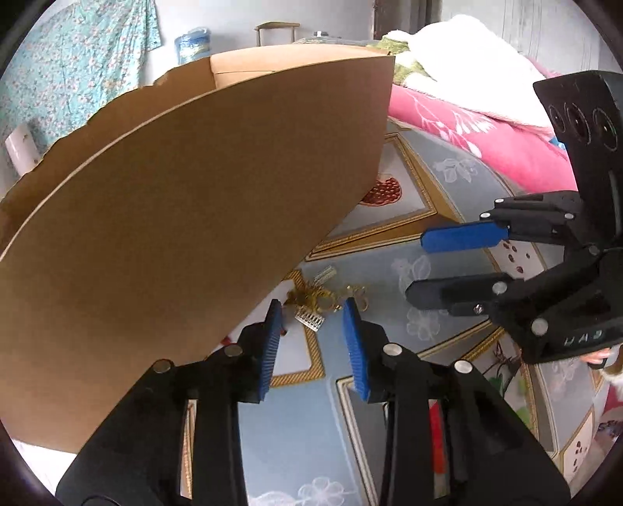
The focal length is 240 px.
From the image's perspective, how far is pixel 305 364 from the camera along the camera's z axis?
0.115 metres

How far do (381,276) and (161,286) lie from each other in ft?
0.399

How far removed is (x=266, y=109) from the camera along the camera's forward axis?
69mm

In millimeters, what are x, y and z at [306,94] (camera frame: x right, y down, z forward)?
(-2, -59, 78)

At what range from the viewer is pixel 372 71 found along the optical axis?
0.102 meters

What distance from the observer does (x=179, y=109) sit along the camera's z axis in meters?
0.046

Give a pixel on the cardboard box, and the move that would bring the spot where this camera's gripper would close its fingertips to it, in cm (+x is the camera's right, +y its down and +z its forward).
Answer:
(194, 218), offset (-3.7, -4.5, -6.1)

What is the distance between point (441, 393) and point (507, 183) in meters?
0.251

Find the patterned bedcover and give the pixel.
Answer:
(447,273)

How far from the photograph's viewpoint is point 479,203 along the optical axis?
17.9 centimetres

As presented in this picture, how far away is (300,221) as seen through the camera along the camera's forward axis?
0.126m

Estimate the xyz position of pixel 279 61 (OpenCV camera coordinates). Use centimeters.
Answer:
(-2.8, -16.3, 16.0)

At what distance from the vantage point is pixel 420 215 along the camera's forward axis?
0.573ft

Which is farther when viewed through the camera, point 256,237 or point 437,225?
point 437,225

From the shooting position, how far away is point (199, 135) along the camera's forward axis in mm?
55

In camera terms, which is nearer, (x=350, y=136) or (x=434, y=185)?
(x=350, y=136)

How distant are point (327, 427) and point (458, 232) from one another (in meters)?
0.134

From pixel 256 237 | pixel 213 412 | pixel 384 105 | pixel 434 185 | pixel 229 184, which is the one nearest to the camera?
pixel 213 412
